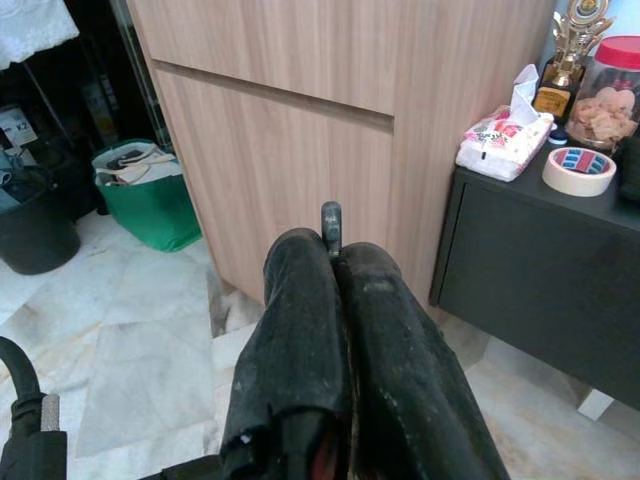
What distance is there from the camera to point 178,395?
3.334ft

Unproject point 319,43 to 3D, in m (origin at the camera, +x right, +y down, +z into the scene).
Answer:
(0.004, -0.240, 0.507)

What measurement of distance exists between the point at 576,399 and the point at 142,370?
1089mm

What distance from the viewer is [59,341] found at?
1.17m

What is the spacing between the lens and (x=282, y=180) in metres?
0.73

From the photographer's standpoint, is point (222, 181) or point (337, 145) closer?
point (337, 145)

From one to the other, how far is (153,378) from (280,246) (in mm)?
1120

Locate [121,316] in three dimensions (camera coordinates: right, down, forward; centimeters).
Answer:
(-58.9, 24.8, 122.5)

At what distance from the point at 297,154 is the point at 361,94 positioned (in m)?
0.18

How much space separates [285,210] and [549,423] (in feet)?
2.53

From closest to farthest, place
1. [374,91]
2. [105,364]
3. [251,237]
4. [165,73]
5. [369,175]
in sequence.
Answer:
1. [374,91]
2. [369,175]
3. [165,73]
4. [251,237]
5. [105,364]

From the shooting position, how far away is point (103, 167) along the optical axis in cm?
146.7

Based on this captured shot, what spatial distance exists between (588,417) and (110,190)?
1.49m

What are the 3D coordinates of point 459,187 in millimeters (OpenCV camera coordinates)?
(245, -81, 690)

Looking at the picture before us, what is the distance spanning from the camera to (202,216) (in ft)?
3.45

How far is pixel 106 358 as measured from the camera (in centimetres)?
111.3

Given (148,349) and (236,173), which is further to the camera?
(148,349)

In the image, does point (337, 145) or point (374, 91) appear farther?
point (337, 145)

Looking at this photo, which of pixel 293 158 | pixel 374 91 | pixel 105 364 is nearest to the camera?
pixel 374 91

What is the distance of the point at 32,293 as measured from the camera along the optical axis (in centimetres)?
132.1

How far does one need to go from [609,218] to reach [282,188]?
0.51 metres

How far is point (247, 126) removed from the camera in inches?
27.89

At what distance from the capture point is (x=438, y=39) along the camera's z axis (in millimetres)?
489
